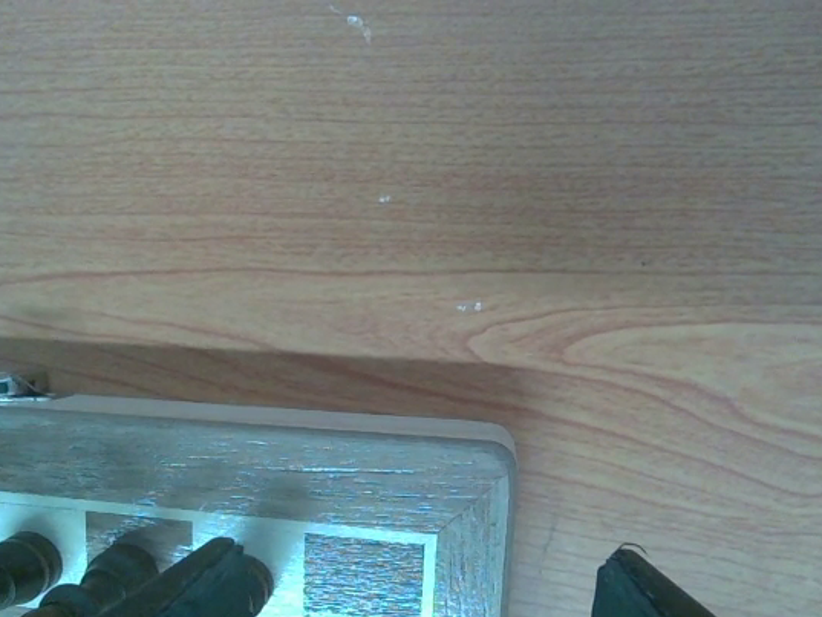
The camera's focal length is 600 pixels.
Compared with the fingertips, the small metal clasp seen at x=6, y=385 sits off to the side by 12.1 cm left.
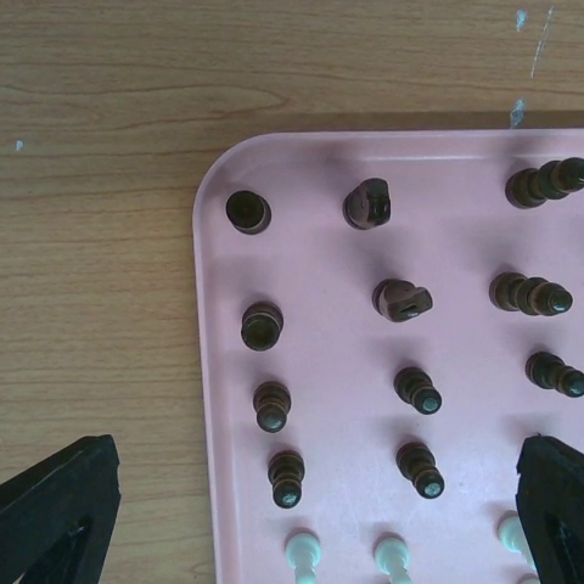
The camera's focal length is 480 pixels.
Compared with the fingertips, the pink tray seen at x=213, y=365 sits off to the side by 4.3 cm left.
